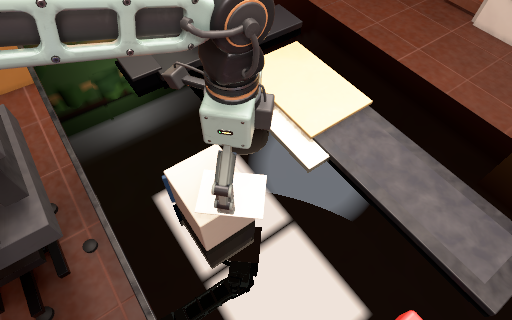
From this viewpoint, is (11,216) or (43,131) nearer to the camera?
(11,216)

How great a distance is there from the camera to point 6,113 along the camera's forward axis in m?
1.116

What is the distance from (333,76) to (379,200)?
15.42 inches

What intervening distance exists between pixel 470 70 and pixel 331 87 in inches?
73.26

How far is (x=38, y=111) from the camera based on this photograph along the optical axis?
188.7 cm

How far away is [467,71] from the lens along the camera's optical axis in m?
2.192

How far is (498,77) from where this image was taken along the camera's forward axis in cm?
216.4

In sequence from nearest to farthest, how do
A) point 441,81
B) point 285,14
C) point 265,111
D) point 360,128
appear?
1. point 265,111
2. point 360,128
3. point 285,14
4. point 441,81

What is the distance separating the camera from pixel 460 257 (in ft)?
2.076

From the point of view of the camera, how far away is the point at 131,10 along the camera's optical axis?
0.759 ft

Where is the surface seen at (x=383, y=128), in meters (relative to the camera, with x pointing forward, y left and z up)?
(0.822, -0.325, 0.080)

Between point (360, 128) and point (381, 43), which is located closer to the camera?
point (360, 128)

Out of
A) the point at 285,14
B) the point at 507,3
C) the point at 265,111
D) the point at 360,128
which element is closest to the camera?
the point at 265,111

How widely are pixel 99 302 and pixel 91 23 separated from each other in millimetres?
1364

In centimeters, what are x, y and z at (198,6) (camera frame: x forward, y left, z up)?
(25.6, 4.6, 12.2)

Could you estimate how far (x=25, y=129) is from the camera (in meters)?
1.807

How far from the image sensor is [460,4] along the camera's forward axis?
8.484ft

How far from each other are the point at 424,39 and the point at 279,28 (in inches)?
72.57

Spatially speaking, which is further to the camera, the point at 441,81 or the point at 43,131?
the point at 441,81

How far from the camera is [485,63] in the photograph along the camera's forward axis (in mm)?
2247

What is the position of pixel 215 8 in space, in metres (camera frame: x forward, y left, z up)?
(0.266, 0.033, 0.125)

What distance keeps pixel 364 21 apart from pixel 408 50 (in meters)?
0.433

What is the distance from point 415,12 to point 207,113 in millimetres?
2851
